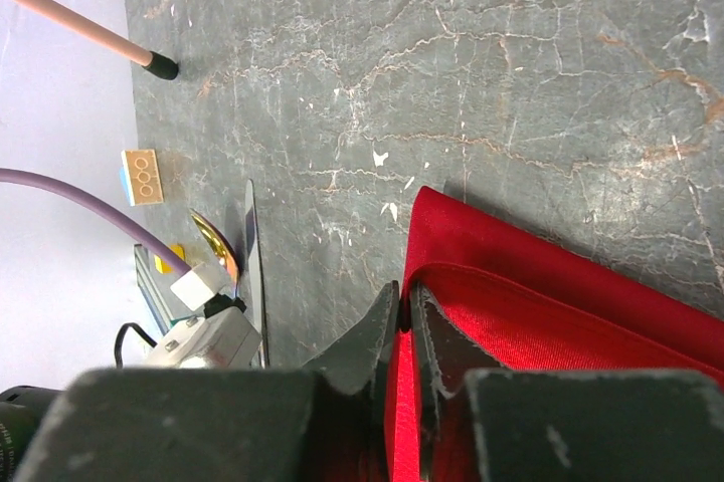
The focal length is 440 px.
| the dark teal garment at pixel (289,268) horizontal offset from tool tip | No dark teal garment visible |
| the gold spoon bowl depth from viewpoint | 13.9 in |
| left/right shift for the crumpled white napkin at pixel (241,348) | Not in the image |
